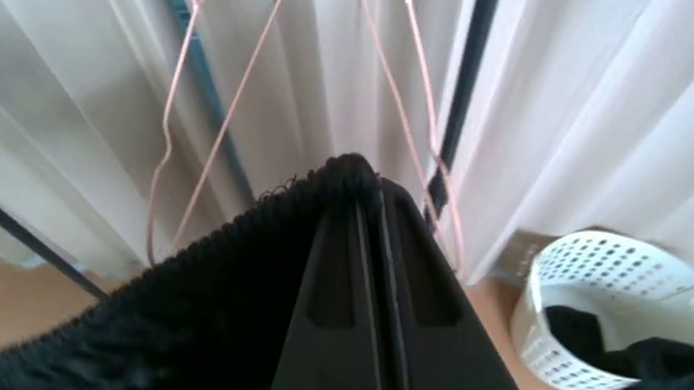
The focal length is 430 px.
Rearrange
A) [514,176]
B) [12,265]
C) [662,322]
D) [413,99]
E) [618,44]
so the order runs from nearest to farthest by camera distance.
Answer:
[618,44]
[413,99]
[514,176]
[662,322]
[12,265]

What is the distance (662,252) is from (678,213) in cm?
14.8

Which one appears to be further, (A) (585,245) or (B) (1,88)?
(A) (585,245)

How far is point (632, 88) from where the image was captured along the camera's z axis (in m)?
0.71

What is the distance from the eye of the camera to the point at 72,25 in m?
0.62

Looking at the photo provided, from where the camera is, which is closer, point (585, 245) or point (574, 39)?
point (574, 39)

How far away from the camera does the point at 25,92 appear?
74.1 centimetres

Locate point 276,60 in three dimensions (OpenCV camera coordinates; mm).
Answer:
(-113, -215, 697)

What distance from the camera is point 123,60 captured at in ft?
2.28

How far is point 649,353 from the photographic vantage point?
0.98 m

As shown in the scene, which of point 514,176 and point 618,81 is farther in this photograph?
point 514,176

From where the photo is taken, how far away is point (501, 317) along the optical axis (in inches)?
53.22

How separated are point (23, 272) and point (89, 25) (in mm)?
1301

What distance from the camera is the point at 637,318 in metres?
1.22

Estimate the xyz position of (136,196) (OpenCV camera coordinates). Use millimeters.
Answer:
(-449, 3, 909)

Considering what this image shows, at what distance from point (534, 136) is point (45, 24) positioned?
2.631 ft

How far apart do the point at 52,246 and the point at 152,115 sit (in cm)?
73.9

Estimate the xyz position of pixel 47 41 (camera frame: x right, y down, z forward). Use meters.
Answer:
(-0.434, -0.222, 0.617)

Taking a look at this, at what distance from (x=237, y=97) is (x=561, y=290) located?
3.794ft

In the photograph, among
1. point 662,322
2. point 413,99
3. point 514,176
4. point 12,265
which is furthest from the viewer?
point 12,265

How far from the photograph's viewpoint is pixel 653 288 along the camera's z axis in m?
1.16

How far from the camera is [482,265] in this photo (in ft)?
4.03

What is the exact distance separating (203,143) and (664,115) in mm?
793
